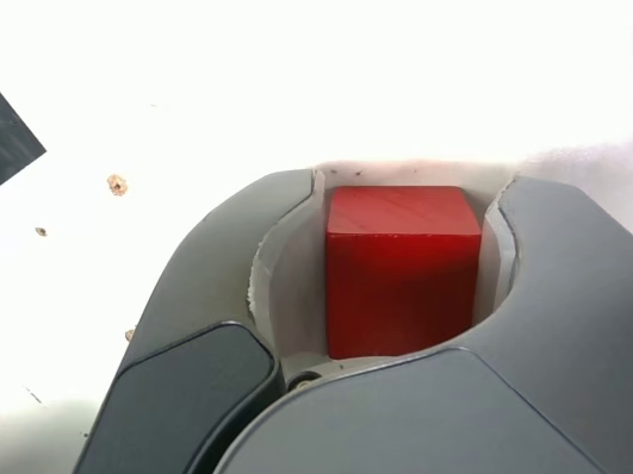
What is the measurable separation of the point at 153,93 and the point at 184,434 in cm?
11.7

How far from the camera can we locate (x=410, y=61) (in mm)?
135

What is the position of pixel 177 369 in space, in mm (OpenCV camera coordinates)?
(-21, 20, 69)

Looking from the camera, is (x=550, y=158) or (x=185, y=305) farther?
(x=550, y=158)

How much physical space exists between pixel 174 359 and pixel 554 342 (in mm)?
54

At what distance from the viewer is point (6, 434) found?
217mm

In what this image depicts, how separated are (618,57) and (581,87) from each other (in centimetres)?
1.2

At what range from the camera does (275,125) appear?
0.484ft

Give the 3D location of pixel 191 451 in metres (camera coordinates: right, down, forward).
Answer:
(-0.016, 0.027, 0.060)

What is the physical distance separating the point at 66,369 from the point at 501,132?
193 millimetres

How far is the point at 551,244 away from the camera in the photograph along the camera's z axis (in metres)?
0.079

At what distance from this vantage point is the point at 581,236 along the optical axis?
3.12 inches

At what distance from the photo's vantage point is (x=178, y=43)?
14.1 cm

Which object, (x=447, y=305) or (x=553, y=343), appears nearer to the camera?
(x=553, y=343)

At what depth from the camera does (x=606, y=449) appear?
51mm

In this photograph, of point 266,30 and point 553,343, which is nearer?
point 553,343

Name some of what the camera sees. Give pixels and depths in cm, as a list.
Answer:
- red cube [401, 269]: 11.6 cm

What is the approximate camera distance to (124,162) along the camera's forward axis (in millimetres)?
157
